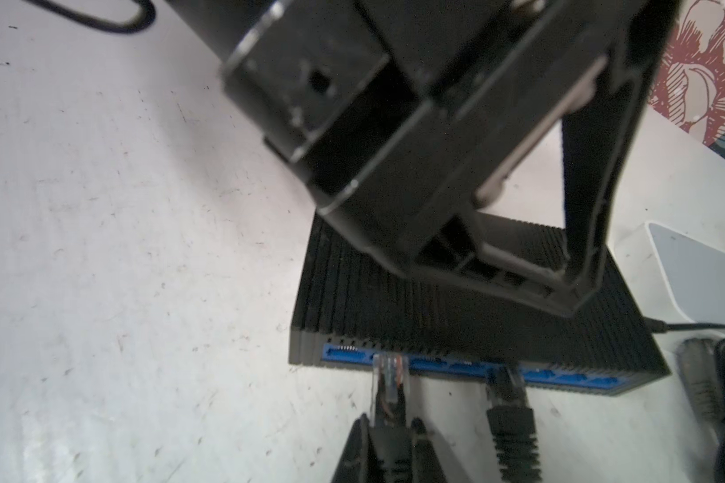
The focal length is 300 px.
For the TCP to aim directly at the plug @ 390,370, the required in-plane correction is 0.2 cm to the right and 1.3 cm up.
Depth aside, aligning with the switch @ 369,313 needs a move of 0.5 cm to the left and 2.8 cm up.
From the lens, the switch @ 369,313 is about 10.0 cm away.
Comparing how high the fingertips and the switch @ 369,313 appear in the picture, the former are lower.
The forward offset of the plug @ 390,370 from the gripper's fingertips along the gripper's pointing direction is 1.2 cm.
